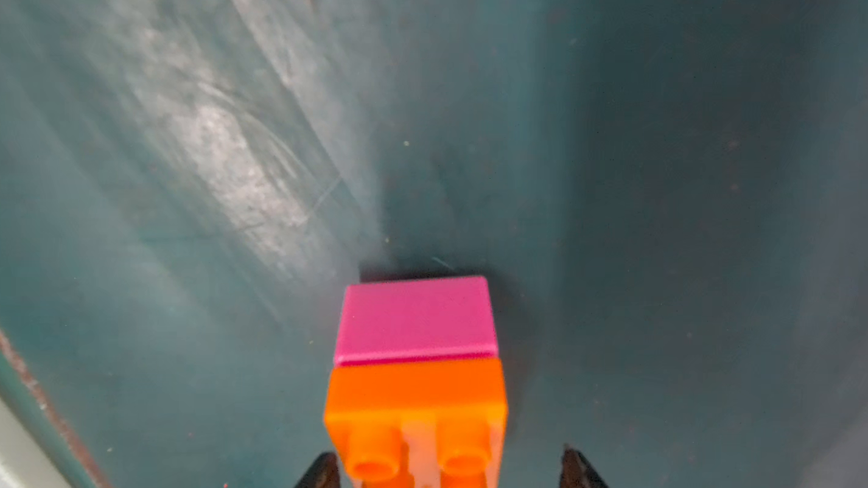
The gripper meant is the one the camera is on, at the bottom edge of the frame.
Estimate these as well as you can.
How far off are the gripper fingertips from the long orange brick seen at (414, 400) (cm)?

3.7 cm.

